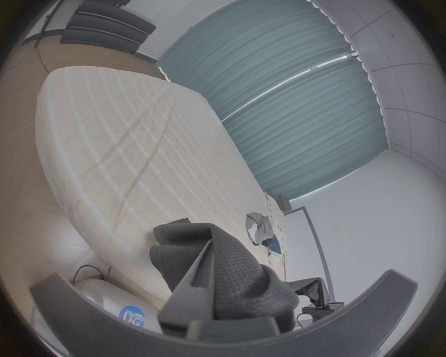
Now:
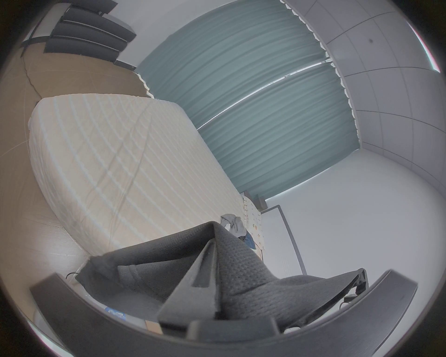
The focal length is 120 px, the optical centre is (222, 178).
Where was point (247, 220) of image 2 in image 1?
[271, 221]
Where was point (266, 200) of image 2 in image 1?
[290, 201]
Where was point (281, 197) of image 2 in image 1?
[306, 199]
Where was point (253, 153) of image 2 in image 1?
[279, 148]
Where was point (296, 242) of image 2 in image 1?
[322, 248]
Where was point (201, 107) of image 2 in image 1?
[224, 99]
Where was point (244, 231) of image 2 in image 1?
[271, 233]
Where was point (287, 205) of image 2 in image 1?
[312, 208]
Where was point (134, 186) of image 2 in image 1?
[150, 169]
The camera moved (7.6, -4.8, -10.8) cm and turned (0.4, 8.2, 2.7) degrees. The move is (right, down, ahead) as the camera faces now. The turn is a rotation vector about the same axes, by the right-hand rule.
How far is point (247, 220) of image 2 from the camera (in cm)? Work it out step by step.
Same point in image 1: (271, 221)
Lens distortion: small
Without the rotation = (271, 221) rotated by (-0.4, -8.2, -2.7) degrees = (254, 218)
Shift in x = 254 - 247 = 7 px, too small to triangulate
Depth ≈ 137.4 cm
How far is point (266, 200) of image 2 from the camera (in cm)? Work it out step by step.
Same point in image 1: (290, 201)
Lens distortion: too large to triangulate
Depth ≈ 214.5 cm
